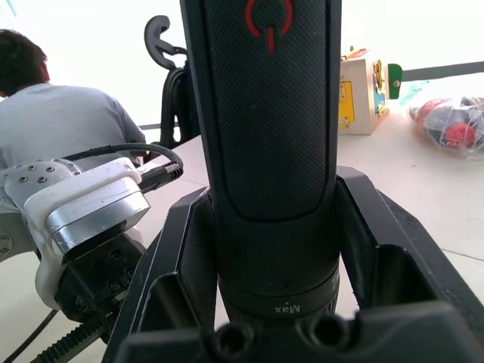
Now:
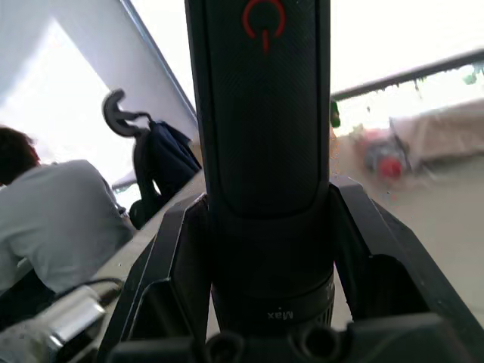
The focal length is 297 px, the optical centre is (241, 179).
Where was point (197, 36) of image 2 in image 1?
on the gripper
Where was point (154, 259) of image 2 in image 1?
on the gripper
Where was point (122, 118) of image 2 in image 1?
[162, 47]
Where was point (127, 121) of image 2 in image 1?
[164, 53]
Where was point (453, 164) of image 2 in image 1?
out of view
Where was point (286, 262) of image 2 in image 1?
on the gripper
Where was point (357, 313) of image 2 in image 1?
on the gripper
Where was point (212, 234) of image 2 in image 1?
on the gripper
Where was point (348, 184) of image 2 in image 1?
on the gripper
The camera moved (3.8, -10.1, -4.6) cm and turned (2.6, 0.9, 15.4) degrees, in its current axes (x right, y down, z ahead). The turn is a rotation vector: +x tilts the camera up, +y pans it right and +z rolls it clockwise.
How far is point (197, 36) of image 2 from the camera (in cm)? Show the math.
In image 1: it moves with the camera, so can't triangulate
Depth by eye ~ 6.5 cm
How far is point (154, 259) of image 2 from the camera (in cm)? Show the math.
In image 1: it moves with the camera, so can't triangulate
Depth by eye ~ 6.5 cm
